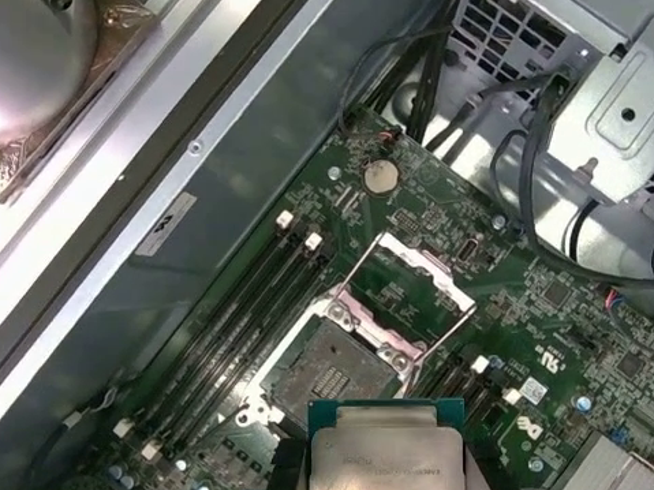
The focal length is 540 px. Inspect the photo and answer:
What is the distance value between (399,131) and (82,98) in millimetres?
204

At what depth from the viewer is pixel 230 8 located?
358mm

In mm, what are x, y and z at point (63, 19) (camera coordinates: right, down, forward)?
(-156, -134, 329)

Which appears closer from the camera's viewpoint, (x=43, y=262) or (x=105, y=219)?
(x=105, y=219)

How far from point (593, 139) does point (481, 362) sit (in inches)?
5.06

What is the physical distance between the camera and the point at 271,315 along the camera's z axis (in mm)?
318

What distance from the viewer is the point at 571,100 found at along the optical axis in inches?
9.27

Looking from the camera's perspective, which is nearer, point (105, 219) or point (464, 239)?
point (105, 219)

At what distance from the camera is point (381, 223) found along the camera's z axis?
319 millimetres

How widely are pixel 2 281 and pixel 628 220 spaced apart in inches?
15.64

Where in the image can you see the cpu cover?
[426,268]

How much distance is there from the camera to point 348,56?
25.5cm

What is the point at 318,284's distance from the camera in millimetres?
317

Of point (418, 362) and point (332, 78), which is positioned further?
point (418, 362)

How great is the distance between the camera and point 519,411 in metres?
0.303

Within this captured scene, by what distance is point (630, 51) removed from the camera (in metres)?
0.235

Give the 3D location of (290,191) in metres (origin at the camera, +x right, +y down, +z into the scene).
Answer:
(-0.021, -0.031, 0.324)

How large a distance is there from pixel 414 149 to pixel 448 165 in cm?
2.7
